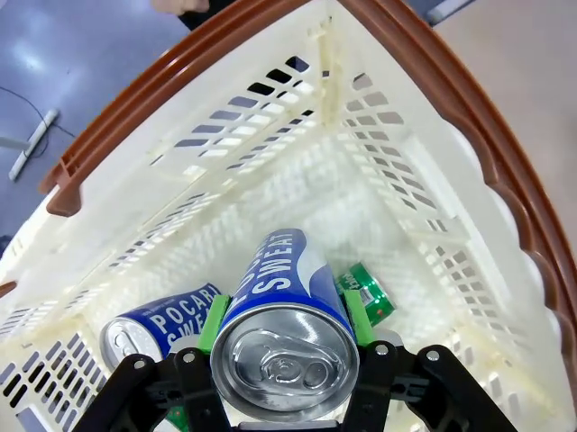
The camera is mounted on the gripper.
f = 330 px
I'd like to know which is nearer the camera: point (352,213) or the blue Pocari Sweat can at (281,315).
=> The blue Pocari Sweat can at (281,315).
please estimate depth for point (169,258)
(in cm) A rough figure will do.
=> Roughly 31 centimeters.
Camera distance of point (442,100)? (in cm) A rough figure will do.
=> Roughly 9 centimeters.
